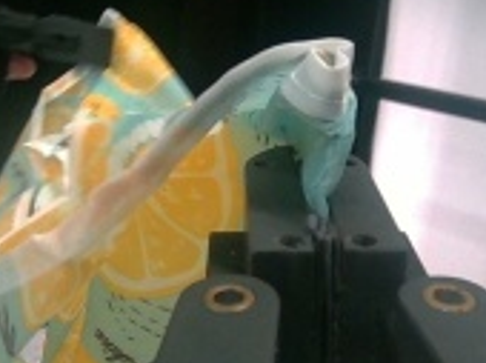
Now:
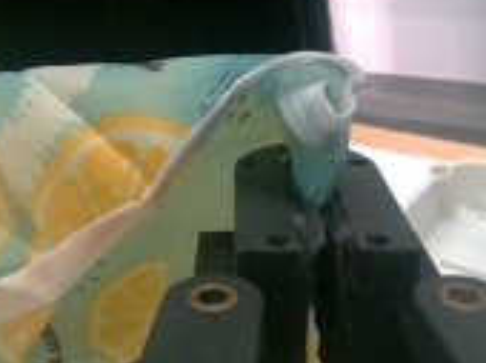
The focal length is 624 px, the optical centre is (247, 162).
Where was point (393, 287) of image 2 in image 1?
on the gripper
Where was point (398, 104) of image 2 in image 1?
hidden
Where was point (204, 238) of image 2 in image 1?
on the gripper
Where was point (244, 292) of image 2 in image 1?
on the gripper
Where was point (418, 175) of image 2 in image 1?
out of view
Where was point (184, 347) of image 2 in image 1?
on the gripper
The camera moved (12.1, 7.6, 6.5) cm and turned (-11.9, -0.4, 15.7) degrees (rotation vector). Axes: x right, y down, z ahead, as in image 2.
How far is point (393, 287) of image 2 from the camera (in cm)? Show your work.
In image 1: it moves with the camera, so can't triangulate
Depth by eye: about 7.9 cm
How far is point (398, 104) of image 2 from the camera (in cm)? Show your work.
In image 1: hidden, so can't triangulate
Depth by eye: about 193.1 cm
